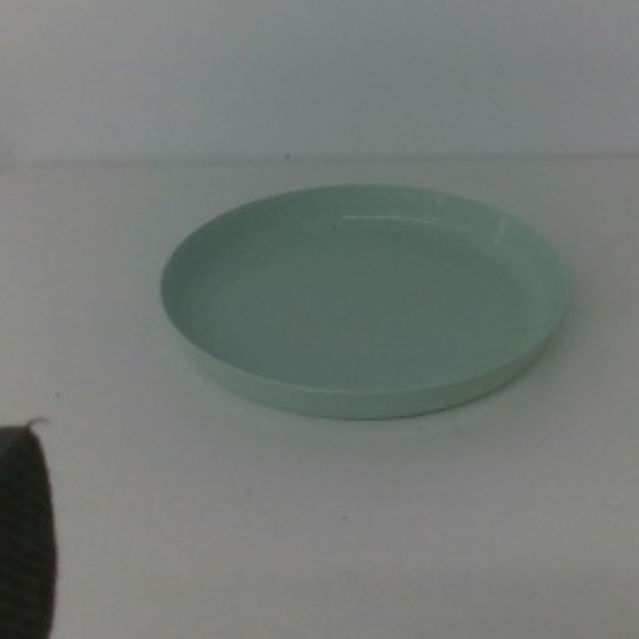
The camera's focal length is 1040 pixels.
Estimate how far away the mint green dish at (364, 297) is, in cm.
46.3
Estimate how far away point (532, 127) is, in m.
0.63
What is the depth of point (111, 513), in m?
0.36
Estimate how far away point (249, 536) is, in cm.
35.2
